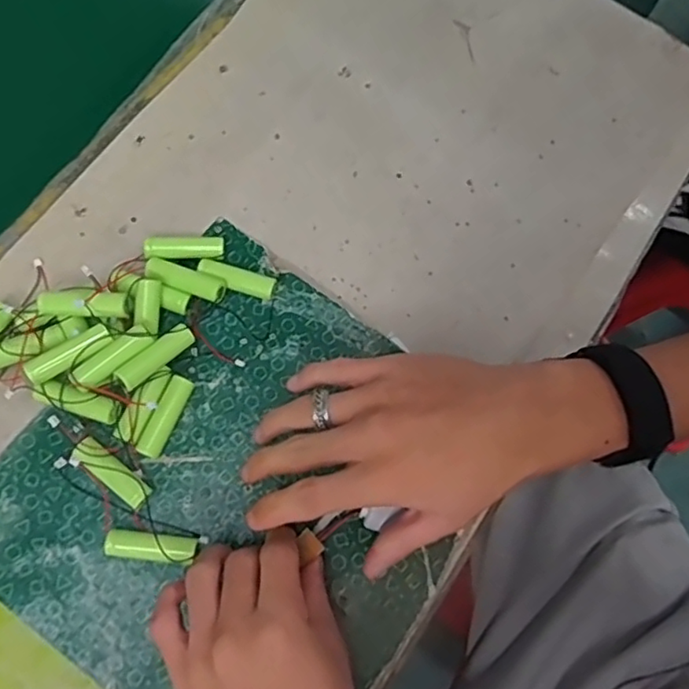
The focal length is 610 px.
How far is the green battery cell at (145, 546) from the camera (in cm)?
33.7
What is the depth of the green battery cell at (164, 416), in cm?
35.8
